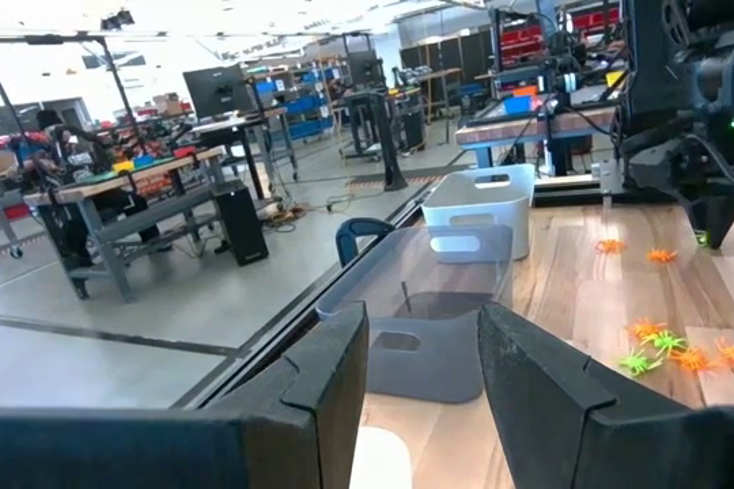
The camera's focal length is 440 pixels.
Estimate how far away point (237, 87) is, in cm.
362.7
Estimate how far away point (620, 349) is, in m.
0.367
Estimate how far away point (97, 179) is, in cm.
291.1
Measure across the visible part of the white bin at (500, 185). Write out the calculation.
Physical size ~ 14.2 cm
Opposite edges: (424, 203), (527, 212)
Apparent size = sqrt((527 - 424)**2 + (212 - 203)**2) = 103 px
